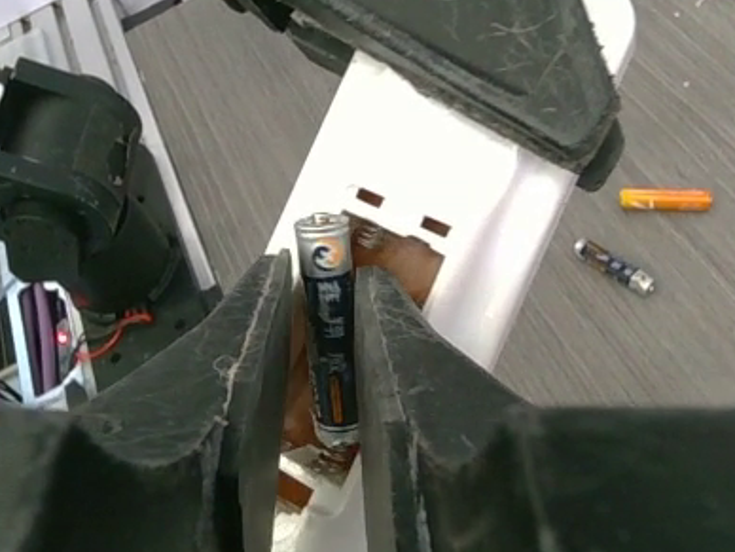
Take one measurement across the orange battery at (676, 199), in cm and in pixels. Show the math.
True size ≈ 4.4 cm
Edges: (620, 198), (712, 201)
Apparent size = √((712 - 620)² + (201 - 198)²) = 92 px
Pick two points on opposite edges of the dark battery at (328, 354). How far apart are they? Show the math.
True size ≈ 4.1 cm
Edges: (322, 213), (332, 446)
Apparent size = √((332 - 322)² + (446 - 213)²) = 233 px
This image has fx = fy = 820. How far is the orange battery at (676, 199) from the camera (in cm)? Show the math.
Distance from the camera = focal length · true size / apparent size = 820 · 4.4 / 92 = 39.2 cm
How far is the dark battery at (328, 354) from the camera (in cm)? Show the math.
Distance from the camera = focal length · true size / apparent size = 820 · 4.1 / 233 = 14.4 cm
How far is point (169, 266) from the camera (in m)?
0.463
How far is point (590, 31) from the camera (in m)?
0.135
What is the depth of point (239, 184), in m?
0.512
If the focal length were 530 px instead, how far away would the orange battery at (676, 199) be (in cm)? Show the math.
Distance from the camera = focal length · true size / apparent size = 530 · 4.4 / 92 = 25.3 cm
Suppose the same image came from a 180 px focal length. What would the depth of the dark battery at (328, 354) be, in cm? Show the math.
Distance from the camera = focal length · true size / apparent size = 180 · 4.1 / 233 = 3.2 cm
